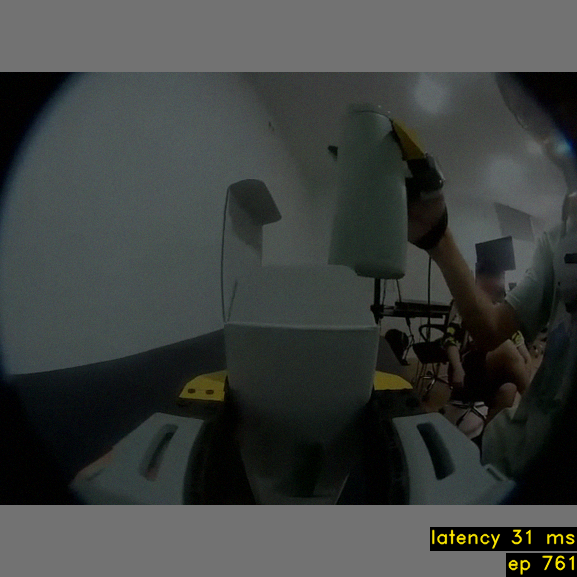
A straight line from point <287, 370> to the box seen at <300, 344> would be 13 millimeters long.
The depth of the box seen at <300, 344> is 76 millimeters.
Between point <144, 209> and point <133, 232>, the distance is 84 millimeters.
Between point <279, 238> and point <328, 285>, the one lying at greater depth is point <279, 238>.
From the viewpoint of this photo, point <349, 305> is 84 millimeters away.
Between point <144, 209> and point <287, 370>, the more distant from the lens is point <144, 209>.
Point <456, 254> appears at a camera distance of 214 millimeters.
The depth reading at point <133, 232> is 401 millimeters.
